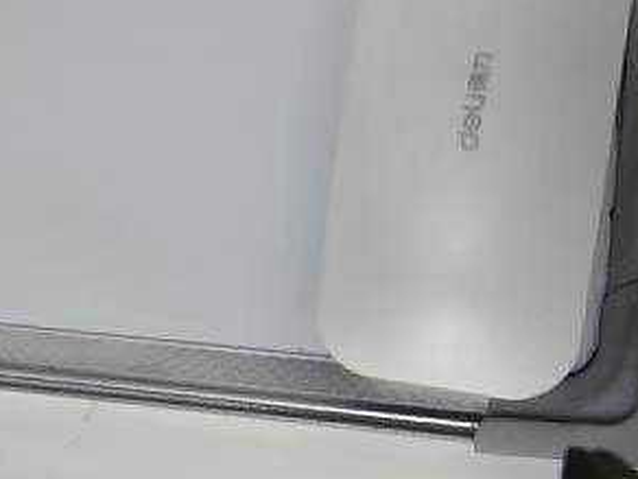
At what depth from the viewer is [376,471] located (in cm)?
29.0

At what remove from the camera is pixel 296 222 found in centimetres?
29.1

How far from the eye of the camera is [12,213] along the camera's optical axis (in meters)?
0.309

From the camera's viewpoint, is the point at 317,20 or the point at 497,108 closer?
the point at 497,108

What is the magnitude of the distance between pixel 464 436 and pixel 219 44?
12.7 centimetres

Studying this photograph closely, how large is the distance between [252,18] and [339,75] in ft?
0.101

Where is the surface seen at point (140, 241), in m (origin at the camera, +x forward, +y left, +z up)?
(0.300, 0.050, -0.001)

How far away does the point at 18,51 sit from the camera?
31.6 cm

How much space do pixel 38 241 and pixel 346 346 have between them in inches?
4.07

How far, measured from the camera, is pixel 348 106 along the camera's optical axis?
260mm

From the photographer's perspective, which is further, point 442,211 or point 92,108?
point 92,108

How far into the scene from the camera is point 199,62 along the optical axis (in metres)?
0.304

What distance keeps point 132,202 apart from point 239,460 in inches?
3.10

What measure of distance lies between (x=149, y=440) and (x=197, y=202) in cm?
7.0

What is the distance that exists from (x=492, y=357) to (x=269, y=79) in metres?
0.103

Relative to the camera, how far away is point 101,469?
0.305 meters

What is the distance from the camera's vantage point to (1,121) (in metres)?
0.314

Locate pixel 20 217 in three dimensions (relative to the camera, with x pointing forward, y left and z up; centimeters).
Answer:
(30.8, 8.6, 0.6)

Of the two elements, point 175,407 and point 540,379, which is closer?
point 540,379

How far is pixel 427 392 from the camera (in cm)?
27.5

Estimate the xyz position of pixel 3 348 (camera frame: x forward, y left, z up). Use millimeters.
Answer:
(303, 90, -31)
